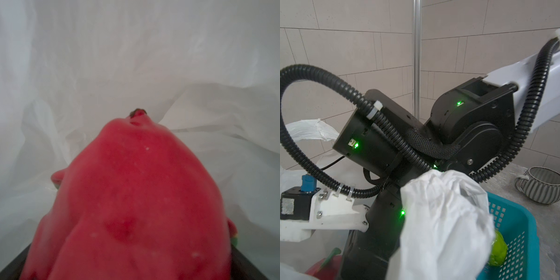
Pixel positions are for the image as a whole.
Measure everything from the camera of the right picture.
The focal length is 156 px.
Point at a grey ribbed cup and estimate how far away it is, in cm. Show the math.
Location: (539, 184)
Edges: (533, 200), (548, 168)
Apparent size = sqrt((548 - 533)^2 + (200 - 168)^2) = 35 px
Actual size ≈ 11.0 cm
Distance = focal length * actual size / apparent size = 156 * 11.0 / 35 = 49.0 cm
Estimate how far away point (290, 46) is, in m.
0.464
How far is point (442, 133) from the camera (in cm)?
14.5
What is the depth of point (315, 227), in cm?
15.5
